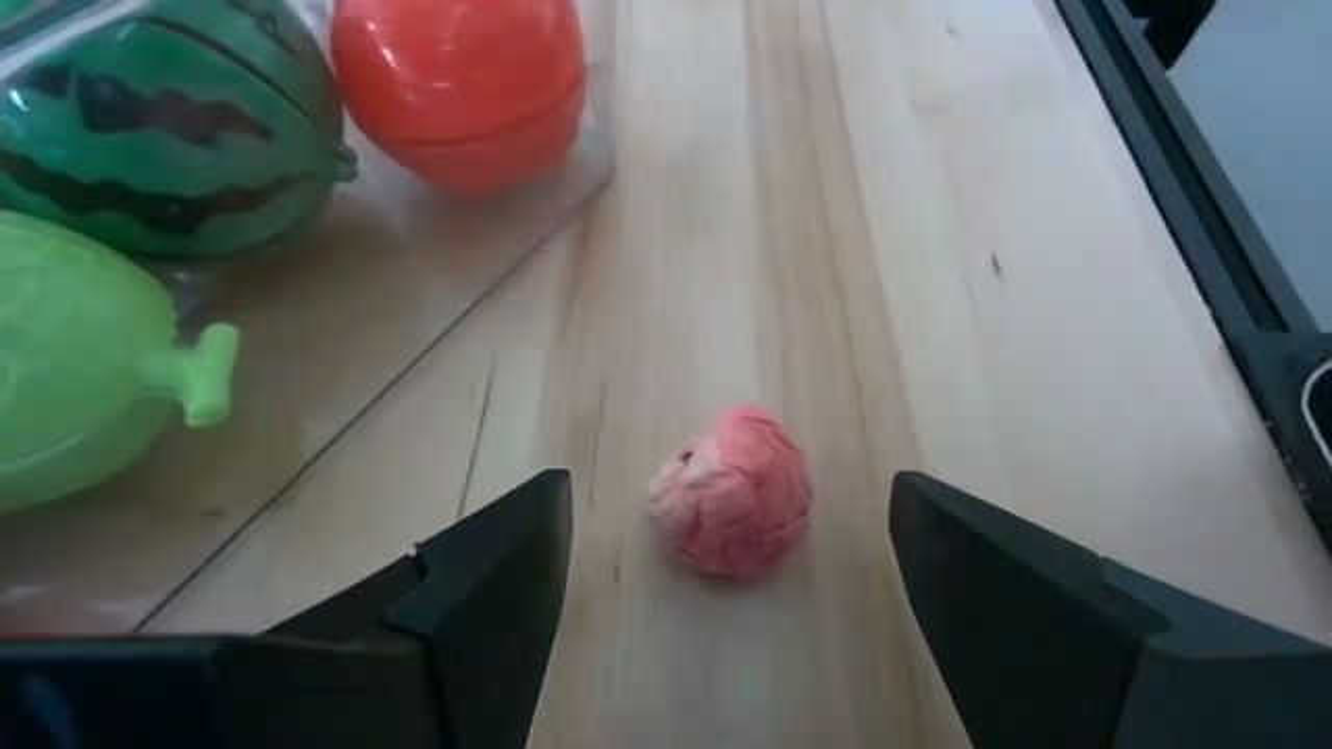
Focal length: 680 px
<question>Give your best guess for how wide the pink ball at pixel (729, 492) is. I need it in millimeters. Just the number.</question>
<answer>29</answer>
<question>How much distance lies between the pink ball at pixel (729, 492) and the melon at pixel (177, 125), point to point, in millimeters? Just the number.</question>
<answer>109</answer>
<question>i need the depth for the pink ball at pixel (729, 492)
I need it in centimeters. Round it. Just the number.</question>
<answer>11</answer>
